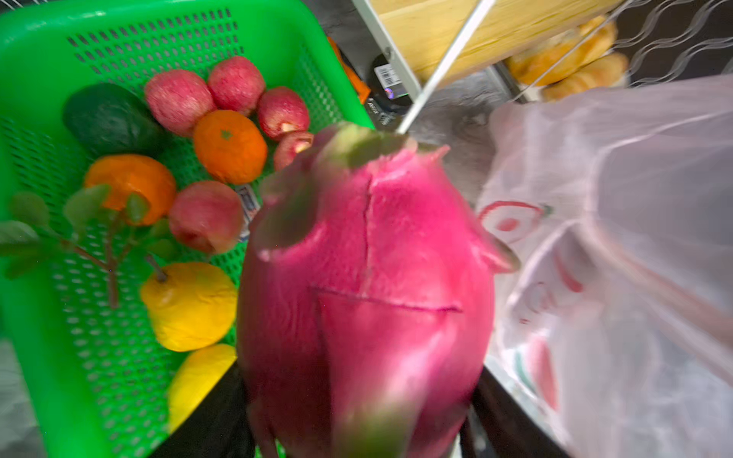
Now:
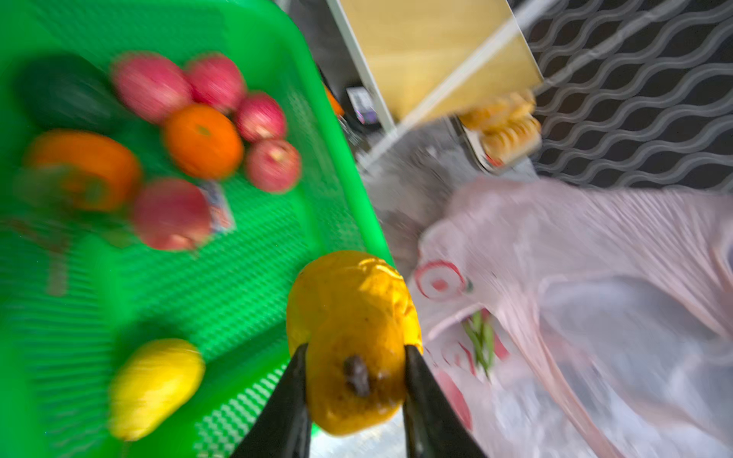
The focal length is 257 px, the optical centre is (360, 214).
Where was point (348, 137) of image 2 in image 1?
[376, 116]
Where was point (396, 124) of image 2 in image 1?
[423, 85]
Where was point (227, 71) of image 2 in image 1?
[244, 71]
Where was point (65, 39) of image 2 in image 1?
[100, 70]
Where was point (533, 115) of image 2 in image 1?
[614, 49]
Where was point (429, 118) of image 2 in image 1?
[465, 72]
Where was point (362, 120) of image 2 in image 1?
[391, 96]
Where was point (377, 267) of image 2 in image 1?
moved
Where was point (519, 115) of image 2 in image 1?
[592, 54]
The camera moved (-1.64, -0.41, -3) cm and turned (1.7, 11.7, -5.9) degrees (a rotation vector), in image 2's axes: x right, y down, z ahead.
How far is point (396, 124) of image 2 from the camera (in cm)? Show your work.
Match in image 1: (423, 85)
Lens distortion: small, but non-square pixels can throw off triangulation
Depth by eye ≈ 21.2 cm
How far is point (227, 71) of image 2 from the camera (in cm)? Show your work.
Match in image 1: (244, 71)
Lens distortion: small, but non-square pixels can throw off triangulation
Depth by eye ≈ 26.6 cm
